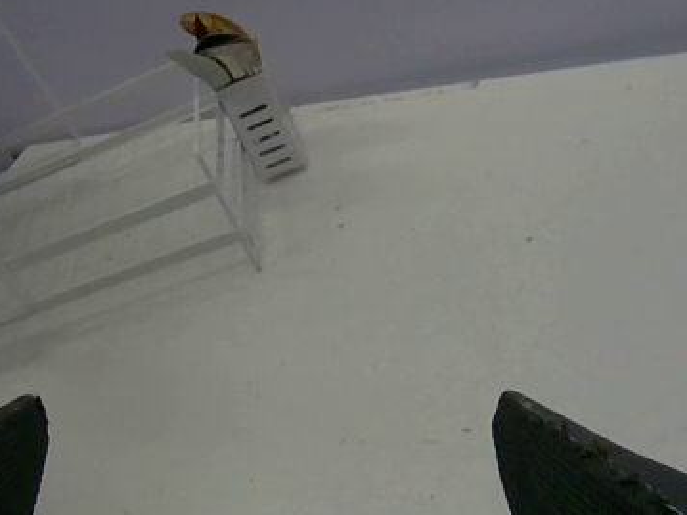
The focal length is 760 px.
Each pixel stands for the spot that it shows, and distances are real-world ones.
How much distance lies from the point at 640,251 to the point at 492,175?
6.12 inches

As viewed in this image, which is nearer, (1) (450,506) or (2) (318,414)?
(1) (450,506)

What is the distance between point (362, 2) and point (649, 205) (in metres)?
0.364

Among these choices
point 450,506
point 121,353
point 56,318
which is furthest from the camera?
point 56,318

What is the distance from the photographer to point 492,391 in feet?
1.670

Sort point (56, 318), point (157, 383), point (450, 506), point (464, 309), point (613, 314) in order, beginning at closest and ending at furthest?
point (450, 506) → point (613, 314) → point (464, 309) → point (157, 383) → point (56, 318)

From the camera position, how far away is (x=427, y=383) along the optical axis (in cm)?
52.9

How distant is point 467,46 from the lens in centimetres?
78.9

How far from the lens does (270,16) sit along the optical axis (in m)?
0.822

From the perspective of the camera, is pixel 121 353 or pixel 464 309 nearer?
pixel 464 309

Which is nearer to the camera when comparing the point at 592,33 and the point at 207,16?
the point at 207,16

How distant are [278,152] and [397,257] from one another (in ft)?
0.623

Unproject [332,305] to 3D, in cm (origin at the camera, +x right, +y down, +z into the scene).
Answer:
(-1.0, 4.0, 61.8)

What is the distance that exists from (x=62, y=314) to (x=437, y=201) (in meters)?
0.382

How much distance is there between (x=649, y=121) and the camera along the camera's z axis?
653 mm

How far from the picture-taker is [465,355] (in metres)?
0.537

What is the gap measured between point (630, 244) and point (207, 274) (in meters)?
0.362

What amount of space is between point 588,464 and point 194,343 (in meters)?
0.559

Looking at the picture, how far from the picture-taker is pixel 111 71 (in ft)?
3.051

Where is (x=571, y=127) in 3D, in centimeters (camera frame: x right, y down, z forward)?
(19.7, -11.2, 68.0)

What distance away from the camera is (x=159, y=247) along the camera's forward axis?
759 millimetres

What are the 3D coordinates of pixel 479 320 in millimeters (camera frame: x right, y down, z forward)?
(98, 46, 557)

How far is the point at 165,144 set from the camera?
2.990 ft
